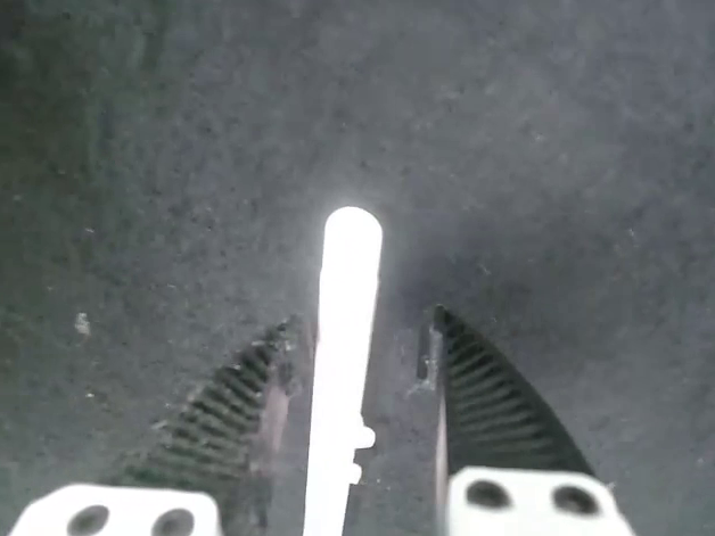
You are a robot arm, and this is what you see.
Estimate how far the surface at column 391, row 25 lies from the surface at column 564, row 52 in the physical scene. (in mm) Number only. 35
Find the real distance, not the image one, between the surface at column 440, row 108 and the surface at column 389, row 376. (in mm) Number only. 75
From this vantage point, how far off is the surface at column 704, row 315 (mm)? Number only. 129
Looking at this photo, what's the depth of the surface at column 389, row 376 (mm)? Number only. 146
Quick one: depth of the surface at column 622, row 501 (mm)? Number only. 163
